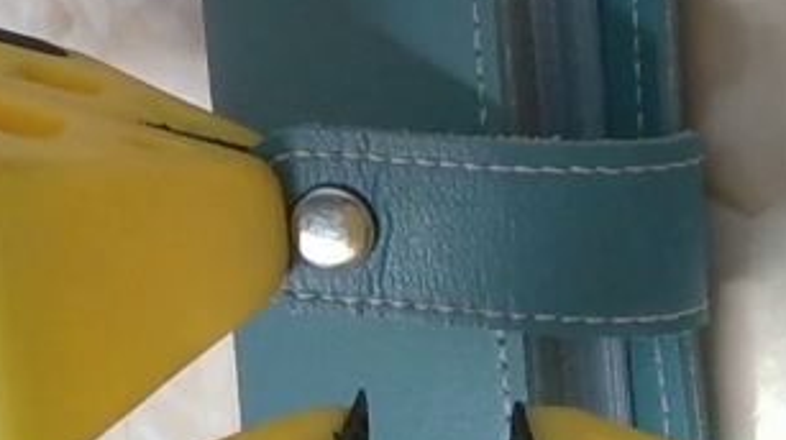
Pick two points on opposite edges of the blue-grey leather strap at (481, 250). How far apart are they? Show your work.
Physical size: about 2.0 cm
Endpoints: (480, 326), (484, 137)
Size in pixels = sqrt((484 - 480)^2 + (326 - 137)^2) = 189 px
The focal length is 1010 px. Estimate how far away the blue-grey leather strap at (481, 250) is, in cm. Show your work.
Depth = focal length * physical size / size in pixels = 1010 * 2.0 / 189 = 10.7 cm
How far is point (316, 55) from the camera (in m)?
0.131
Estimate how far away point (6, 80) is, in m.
0.109
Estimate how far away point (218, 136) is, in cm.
11.4
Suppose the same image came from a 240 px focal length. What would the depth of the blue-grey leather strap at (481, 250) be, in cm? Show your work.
Depth = focal length * physical size / size in pixels = 240 * 2.0 / 189 = 2.5 cm
